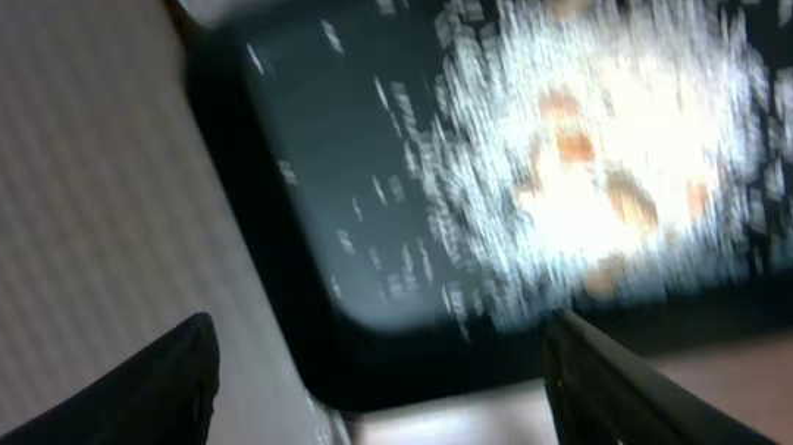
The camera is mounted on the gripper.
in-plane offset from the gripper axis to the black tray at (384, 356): 0.01 meters to the right / 0.12 meters down
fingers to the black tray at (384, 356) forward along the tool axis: 0.11 meters
